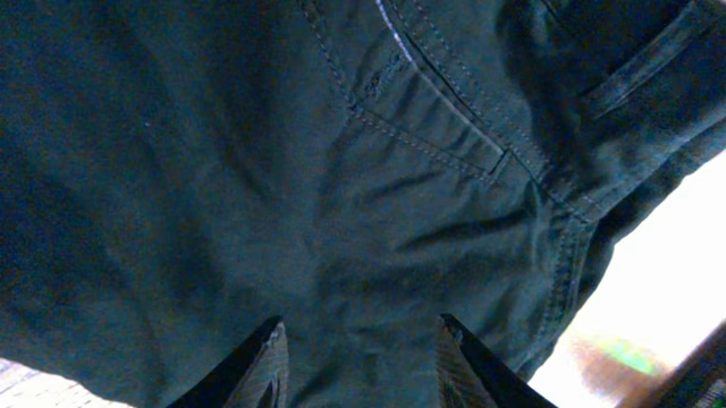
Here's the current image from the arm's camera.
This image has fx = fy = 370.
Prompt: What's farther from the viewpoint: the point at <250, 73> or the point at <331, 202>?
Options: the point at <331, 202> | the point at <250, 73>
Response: the point at <331, 202>

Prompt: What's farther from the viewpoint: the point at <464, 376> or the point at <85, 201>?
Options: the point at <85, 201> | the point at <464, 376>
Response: the point at <85, 201>

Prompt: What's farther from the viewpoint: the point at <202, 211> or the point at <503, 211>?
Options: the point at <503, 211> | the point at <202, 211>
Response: the point at <503, 211>

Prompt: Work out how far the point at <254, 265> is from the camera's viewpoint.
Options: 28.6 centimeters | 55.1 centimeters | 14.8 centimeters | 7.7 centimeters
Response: 14.8 centimeters

